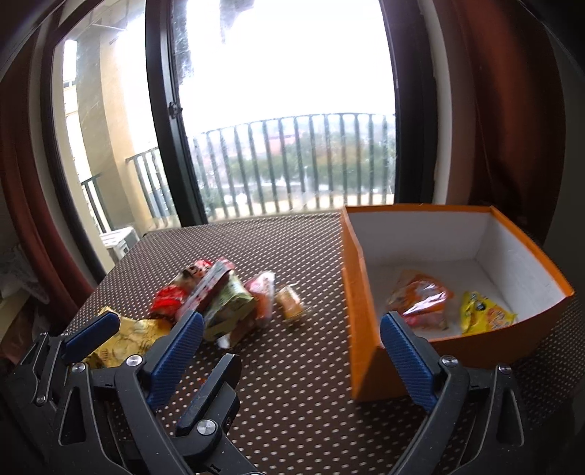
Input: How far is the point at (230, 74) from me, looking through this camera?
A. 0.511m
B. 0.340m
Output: A
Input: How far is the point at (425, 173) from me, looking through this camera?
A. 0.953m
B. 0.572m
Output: B
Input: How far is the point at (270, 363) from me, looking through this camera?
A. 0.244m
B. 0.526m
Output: A
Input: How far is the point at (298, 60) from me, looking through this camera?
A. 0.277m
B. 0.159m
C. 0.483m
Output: C
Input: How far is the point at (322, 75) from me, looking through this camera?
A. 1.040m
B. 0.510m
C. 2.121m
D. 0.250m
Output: B
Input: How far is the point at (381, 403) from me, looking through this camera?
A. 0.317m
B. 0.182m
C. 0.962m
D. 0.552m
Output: B
